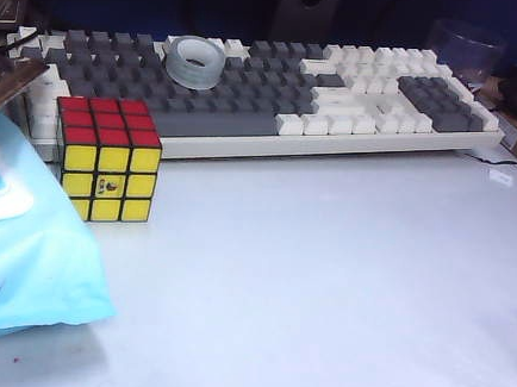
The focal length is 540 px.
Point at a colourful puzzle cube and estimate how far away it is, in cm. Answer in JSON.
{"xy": [110, 141], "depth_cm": 30.0}
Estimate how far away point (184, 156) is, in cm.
40.6
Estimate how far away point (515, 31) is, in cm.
67.0
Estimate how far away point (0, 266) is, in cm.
24.0
